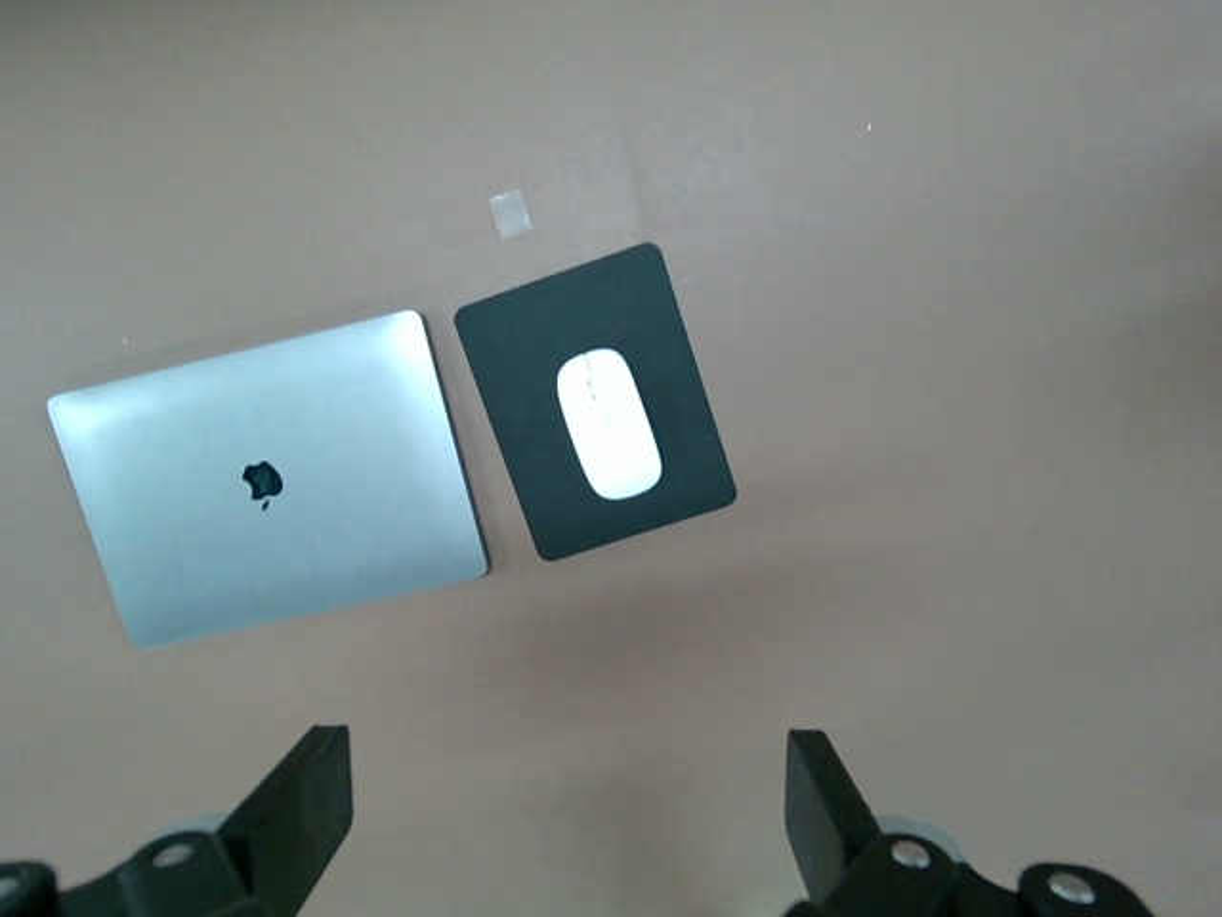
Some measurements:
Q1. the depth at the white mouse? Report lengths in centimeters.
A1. 55.9

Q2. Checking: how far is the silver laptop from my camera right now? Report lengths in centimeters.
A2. 57.0

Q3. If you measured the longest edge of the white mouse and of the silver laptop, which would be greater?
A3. silver laptop

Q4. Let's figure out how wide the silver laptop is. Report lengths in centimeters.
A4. 20.8

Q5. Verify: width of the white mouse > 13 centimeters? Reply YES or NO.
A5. NO

